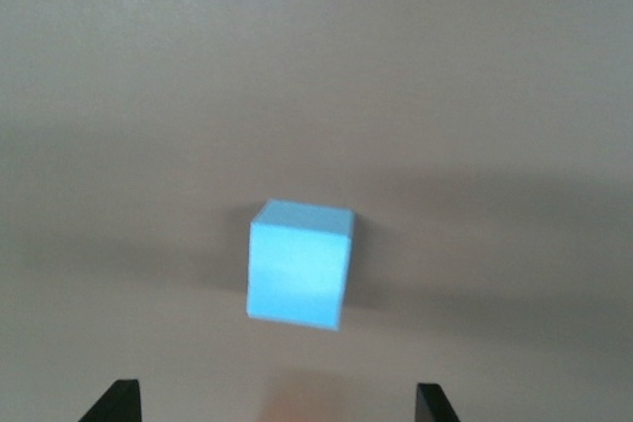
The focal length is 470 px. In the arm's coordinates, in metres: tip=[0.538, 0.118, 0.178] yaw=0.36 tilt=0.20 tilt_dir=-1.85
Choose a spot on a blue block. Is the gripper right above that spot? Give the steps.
Blue block: pixel (301, 240)
Going straight down, the gripper lands at: (318, 265)
Offset right in the image ≈ -0.010 m
Offset up in the image ≈ 0.017 m
Image right, in the arm's axes = (cos(yaw), sin(yaw)) = (cos(0.36), sin(0.36)) = (0.936, 0.352)
Image up, in the arm's axes = (-sin(yaw), cos(yaw)) = (-0.352, 0.936)
Move = offset right × image right + offset up × image up = -0.010 × (0.936, 0.352) + 0.017 × (-0.352, 0.936) = (-0.015, 0.012) m
Goal = tip + move = (0.538, 0.118) + (-0.015, 0.012) = (0.523, 0.130) m
Distance to move = √((-0.015)² + 0.012²) = 0.019 m
Lined up (within 0.02 m)? 0.019 < 0.02, so yes
